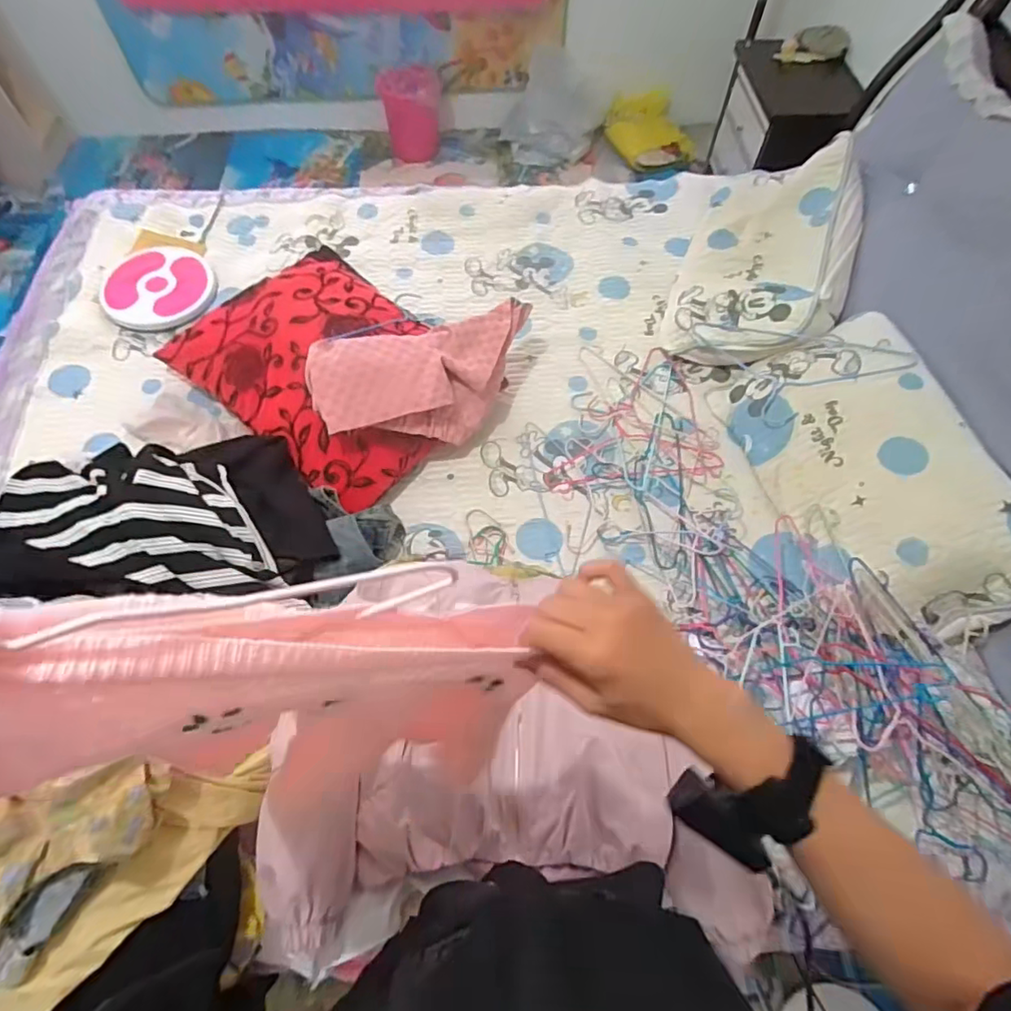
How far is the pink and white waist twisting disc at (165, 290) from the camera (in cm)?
141.3
